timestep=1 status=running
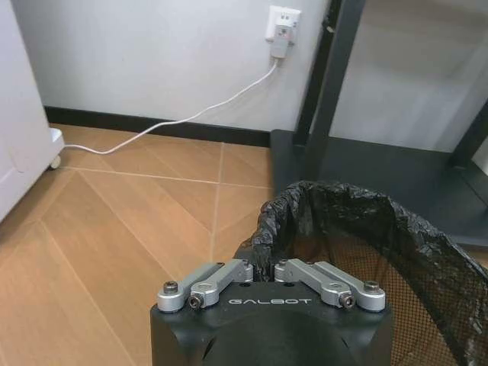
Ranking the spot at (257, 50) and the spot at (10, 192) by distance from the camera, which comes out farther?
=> That would be the spot at (257, 50).
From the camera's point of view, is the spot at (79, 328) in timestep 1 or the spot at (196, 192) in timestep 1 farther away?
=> The spot at (196, 192) in timestep 1, by depth.
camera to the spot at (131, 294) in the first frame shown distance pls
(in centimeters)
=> I'd estimate 57.8 centimeters.
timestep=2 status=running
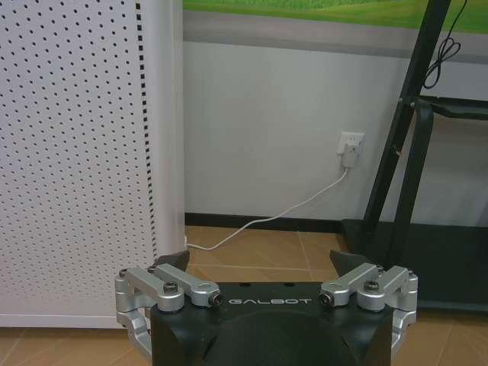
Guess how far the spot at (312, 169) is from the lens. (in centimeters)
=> 113.9 centimeters, roughly.
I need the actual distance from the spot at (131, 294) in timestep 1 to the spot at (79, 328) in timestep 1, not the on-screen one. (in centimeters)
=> Estimated: 9.8 centimeters.
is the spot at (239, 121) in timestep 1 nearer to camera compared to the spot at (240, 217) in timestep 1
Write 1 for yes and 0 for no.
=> 0
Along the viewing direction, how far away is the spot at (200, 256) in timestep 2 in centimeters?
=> It's about 107.5 centimeters away.
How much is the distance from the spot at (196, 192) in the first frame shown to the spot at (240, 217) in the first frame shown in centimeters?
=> My estimate is 14.9 centimeters.
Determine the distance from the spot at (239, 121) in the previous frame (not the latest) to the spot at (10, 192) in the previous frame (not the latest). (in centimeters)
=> About 65.7 centimeters, straight-line.
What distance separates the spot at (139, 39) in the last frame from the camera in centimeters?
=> About 45.3 centimeters.
